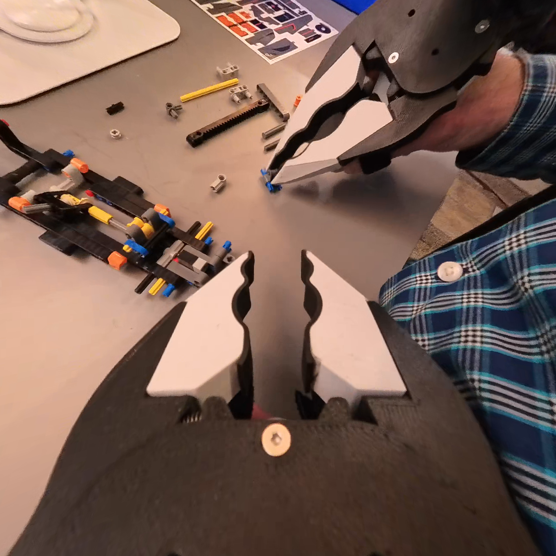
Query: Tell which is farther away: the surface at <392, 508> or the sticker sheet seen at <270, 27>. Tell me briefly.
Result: My answer is the sticker sheet seen at <270, 27>.
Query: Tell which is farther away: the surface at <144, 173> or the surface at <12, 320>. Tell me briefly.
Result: My answer is the surface at <144, 173>.
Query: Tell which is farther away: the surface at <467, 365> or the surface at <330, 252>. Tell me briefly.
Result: My answer is the surface at <330, 252>.
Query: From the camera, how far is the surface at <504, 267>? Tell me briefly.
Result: 9.4 cm from the camera.
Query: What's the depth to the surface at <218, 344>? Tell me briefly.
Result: It's 7.5 cm away.
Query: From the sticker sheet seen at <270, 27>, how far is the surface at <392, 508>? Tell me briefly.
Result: Approximately 46.9 cm.
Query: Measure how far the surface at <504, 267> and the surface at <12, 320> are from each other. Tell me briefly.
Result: Roughly 26.4 cm in a straight line.
